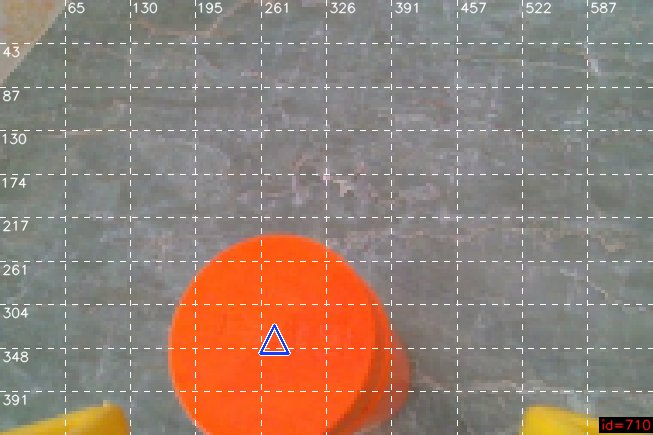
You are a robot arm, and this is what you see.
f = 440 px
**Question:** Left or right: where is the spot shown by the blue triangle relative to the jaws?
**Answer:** left

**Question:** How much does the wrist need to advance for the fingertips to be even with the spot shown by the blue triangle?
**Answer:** approx. 13 mm

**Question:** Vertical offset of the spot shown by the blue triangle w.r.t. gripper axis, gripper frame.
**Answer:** 13 mm up

